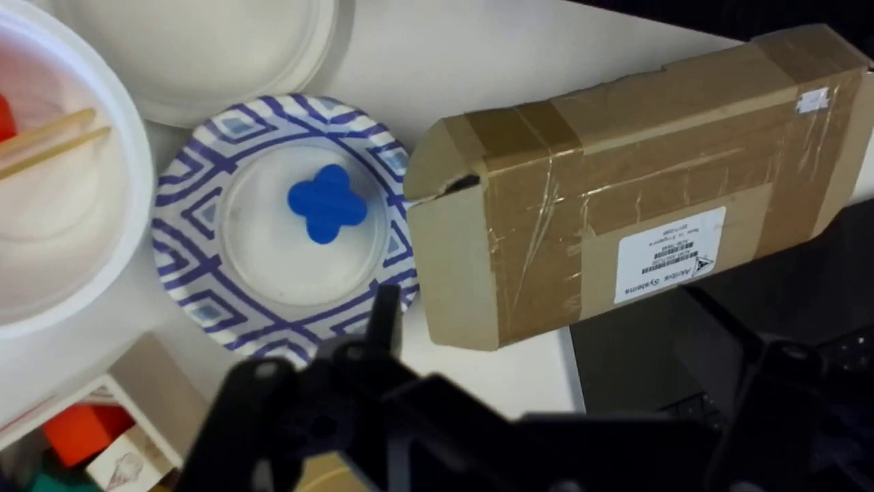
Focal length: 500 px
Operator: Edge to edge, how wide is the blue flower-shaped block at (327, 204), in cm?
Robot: Maybe 3.1 cm.
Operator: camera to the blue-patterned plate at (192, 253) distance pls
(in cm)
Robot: Depth: 27.7 cm.
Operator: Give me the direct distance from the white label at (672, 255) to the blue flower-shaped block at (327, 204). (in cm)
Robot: About 21.7 cm apart.
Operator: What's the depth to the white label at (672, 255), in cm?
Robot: Maybe 31.9 cm.
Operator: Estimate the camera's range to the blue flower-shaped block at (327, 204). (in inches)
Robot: 10.9 in or so.
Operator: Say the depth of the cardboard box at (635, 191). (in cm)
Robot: 28.2 cm or so.
